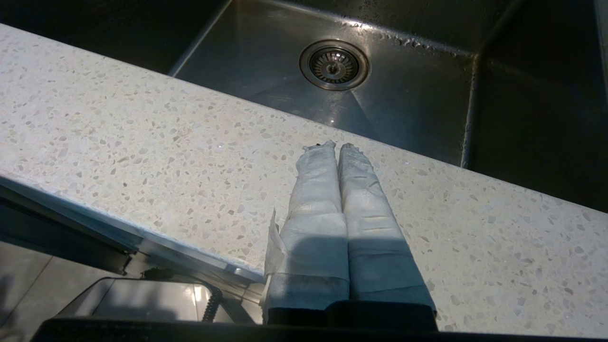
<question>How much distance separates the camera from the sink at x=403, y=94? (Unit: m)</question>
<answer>approximately 0.498 meters</answer>
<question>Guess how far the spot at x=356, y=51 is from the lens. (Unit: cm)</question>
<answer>approximately 54.2 centimeters</answer>
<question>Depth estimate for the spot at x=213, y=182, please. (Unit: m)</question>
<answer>approximately 0.174 meters</answer>
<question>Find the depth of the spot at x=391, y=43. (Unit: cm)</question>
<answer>approximately 55.3 centimeters</answer>
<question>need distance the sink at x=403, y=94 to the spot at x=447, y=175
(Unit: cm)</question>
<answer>approximately 35.4 centimeters</answer>
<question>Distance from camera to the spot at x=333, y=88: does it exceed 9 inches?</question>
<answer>yep</answer>
